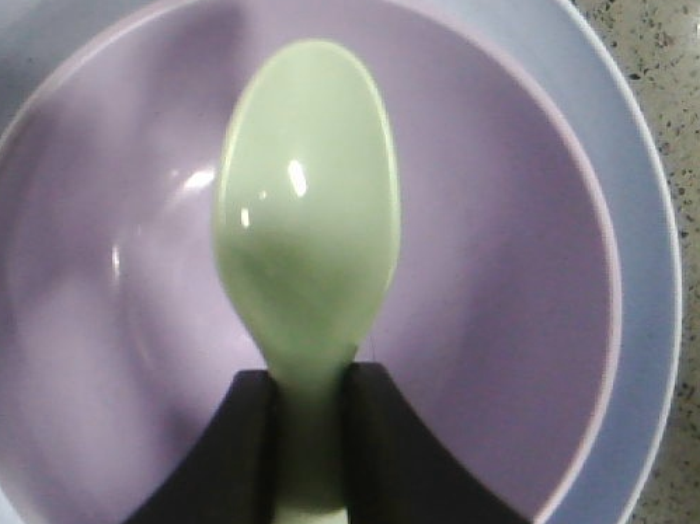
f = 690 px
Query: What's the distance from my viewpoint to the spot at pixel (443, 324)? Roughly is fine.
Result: 19 centimeters
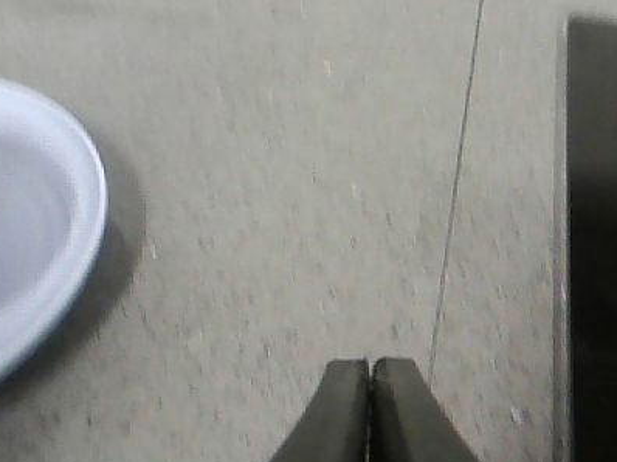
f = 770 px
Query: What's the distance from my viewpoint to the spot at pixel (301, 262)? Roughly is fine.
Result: 37 centimeters
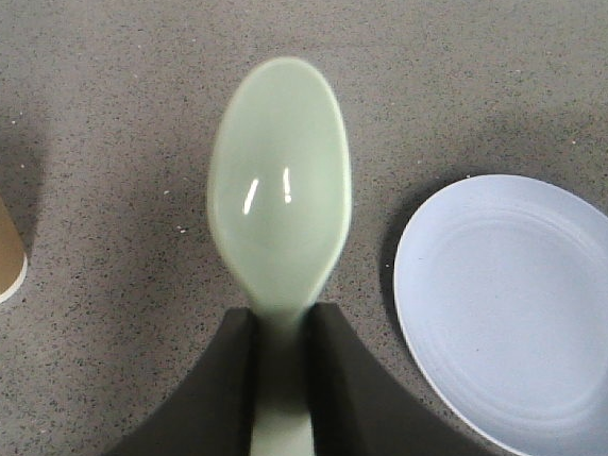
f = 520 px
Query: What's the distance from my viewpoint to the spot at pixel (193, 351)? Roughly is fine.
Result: 37 centimeters
